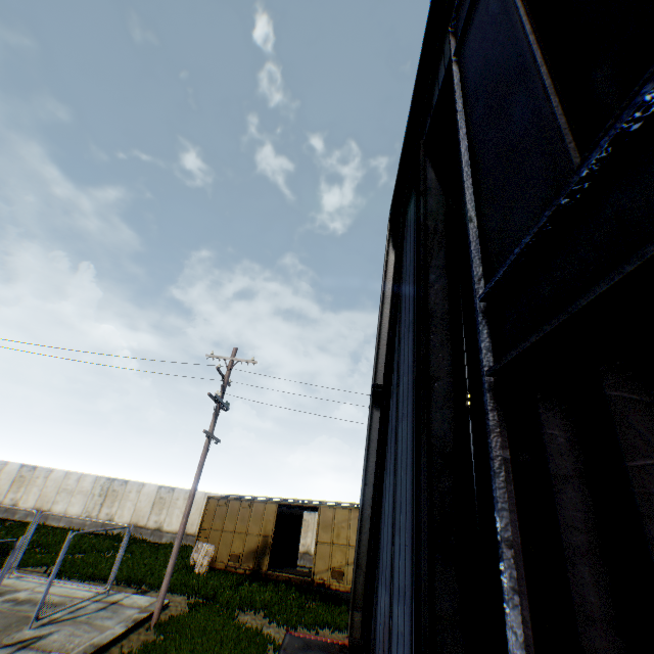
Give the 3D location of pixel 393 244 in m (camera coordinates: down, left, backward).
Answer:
(-2.30, -1.87, -9.14)

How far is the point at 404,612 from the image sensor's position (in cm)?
445

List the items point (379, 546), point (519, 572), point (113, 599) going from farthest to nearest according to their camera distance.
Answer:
point (113, 599)
point (379, 546)
point (519, 572)

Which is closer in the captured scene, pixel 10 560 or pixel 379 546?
pixel 379 546

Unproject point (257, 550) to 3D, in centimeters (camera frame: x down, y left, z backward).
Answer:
(1187, 372, -1739)

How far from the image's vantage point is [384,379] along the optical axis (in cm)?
806

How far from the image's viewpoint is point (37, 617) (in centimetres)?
880

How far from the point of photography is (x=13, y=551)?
780 cm

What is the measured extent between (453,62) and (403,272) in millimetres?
4091

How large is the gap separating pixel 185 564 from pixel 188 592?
16.3 feet

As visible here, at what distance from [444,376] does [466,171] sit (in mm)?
2645

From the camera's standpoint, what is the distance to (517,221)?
251 centimetres

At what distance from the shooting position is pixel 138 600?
1177 cm

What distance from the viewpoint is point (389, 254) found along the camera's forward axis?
9.05 meters

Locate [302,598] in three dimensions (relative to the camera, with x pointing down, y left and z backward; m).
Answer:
(11.84, 1.05, -14.27)

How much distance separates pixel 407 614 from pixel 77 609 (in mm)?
11781

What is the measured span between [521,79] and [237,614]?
654 inches

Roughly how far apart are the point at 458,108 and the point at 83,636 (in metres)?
14.4

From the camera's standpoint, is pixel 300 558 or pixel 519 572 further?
pixel 300 558

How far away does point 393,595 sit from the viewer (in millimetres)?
5059

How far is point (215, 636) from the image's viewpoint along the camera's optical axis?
31.6 ft

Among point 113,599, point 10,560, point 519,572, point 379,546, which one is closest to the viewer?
point 519,572

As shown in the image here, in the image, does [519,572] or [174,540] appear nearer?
[519,572]
